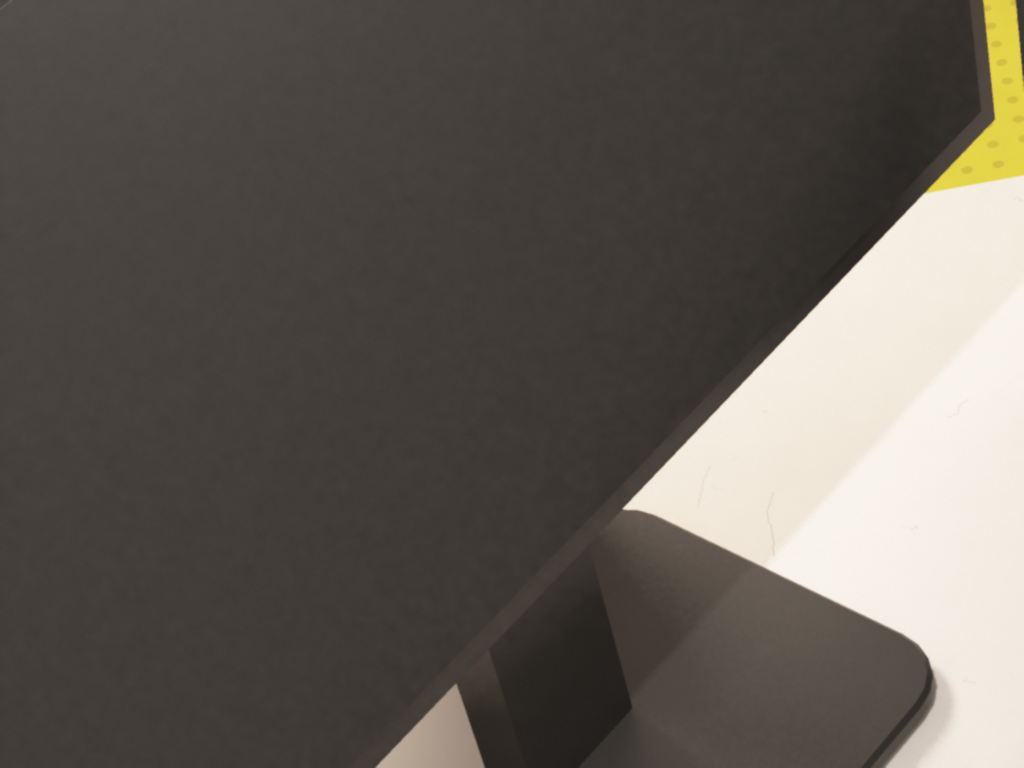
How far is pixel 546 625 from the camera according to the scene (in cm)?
96.2

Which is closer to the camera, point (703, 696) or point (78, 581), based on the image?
point (78, 581)

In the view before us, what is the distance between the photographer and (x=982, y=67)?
1.04 meters

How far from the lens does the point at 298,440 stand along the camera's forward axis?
2.640 feet

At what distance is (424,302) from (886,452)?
33.5 centimetres

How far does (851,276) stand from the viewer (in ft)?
3.88

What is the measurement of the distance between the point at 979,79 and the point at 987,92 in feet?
0.03

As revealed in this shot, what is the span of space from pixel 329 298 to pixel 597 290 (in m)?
0.13

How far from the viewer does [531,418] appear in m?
0.89

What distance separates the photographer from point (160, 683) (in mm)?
796

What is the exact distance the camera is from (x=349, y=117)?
2.531ft

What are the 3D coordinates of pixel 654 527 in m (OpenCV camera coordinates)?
(0.057, 0.057, 1.090)

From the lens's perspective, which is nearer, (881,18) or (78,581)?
(78,581)

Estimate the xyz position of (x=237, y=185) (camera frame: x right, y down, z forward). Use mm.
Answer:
(-75, -54, 746)

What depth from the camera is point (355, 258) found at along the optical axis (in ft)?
2.61

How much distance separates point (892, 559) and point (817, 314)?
144 mm

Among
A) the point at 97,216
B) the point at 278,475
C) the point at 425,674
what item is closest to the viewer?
the point at 97,216

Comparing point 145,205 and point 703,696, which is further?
point 703,696

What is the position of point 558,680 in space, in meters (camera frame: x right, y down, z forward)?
(0.017, 0.106, 0.981)

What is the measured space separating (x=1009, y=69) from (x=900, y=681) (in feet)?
4.48

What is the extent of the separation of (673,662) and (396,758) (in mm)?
110

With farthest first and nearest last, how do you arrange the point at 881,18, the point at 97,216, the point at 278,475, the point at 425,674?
the point at 881,18 → the point at 425,674 → the point at 278,475 → the point at 97,216

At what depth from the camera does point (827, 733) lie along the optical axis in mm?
1001
